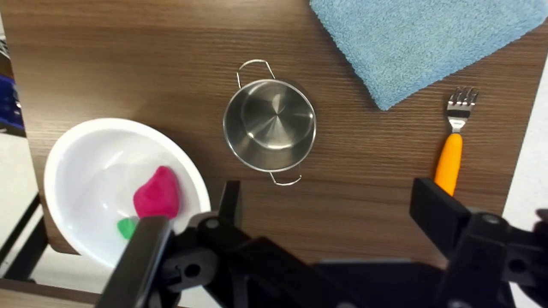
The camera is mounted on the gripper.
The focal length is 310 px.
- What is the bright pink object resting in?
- A white bowl
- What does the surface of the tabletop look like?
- It is dark brown with a streaky wood grain.
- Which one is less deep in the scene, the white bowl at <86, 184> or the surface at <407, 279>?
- the surface at <407, 279>
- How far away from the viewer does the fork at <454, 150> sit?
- The fork at <454, 150> sits about 13.6 in away.
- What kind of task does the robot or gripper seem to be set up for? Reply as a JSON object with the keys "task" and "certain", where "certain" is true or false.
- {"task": "moving or arranging household items on a table", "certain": false}
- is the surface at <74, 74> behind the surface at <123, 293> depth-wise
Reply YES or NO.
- YES
